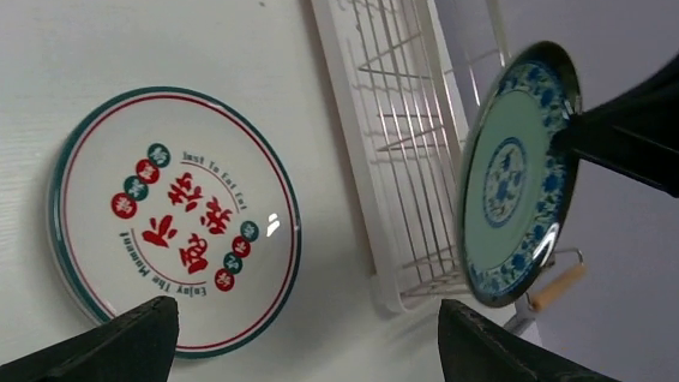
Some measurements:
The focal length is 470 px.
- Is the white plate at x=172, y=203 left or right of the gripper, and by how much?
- left by 0.108 m
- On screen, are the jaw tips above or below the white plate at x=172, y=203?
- below
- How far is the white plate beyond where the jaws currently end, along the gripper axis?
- 0.171 m
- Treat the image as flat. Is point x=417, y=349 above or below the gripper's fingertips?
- below
